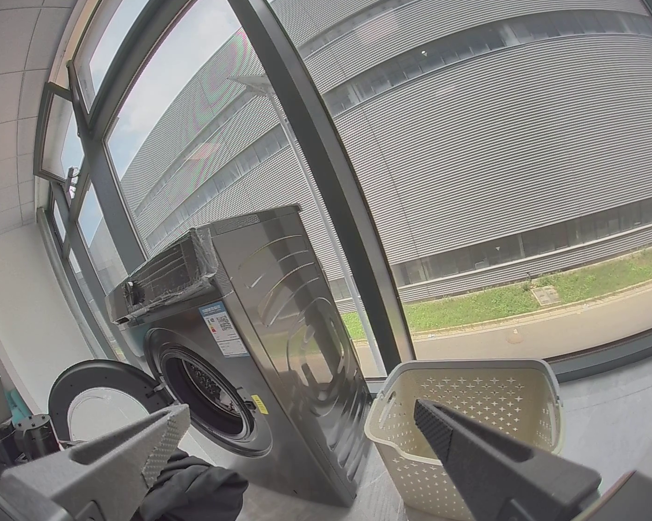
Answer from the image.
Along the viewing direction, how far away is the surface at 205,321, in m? 0.386
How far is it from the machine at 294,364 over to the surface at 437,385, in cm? 34.2
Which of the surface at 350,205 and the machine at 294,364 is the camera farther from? surface at 350,205
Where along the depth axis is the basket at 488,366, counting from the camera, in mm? 436
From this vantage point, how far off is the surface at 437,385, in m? 0.502
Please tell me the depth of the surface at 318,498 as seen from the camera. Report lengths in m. 0.467
